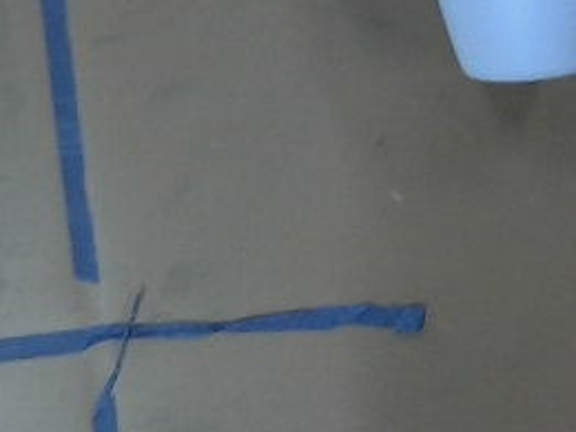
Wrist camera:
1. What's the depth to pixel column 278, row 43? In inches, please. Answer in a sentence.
From where the picture was taken, pixel column 278, row 43 is about 16.1 in away.
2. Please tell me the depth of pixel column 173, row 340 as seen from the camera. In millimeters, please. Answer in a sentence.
The range from the camera to pixel column 173, row 340 is 431 mm.
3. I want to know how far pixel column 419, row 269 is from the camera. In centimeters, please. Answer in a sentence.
Pixel column 419, row 269 appears at a camera distance of 42.9 cm.
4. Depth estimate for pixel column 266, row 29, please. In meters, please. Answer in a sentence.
Measured from the camera, pixel column 266, row 29 is 0.409 m away.
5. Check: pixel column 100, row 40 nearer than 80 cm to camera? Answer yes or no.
yes
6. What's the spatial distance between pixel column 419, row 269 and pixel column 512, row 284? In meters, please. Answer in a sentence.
Pixel column 512, row 284 lies at a distance from pixel column 419, row 269 of about 0.040 m.
